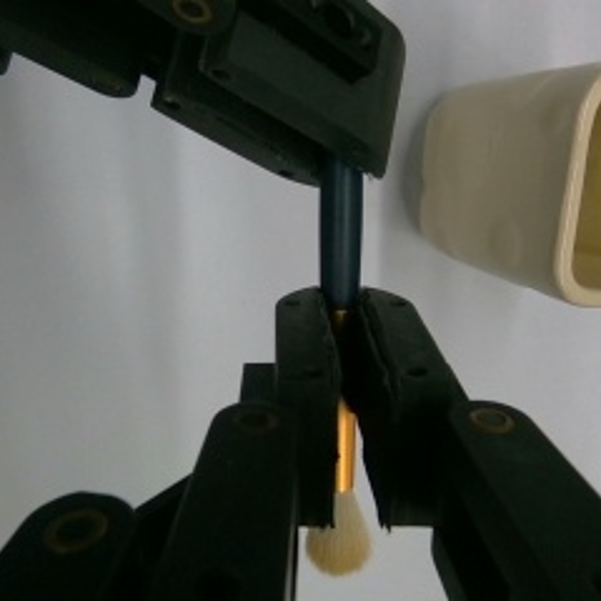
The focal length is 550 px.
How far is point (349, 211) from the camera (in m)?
0.088
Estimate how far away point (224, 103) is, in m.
0.089
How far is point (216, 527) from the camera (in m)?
0.051
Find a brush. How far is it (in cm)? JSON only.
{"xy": [339, 194], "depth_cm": 8.8}
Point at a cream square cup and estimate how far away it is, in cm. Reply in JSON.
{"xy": [599, 226], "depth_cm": 25.3}
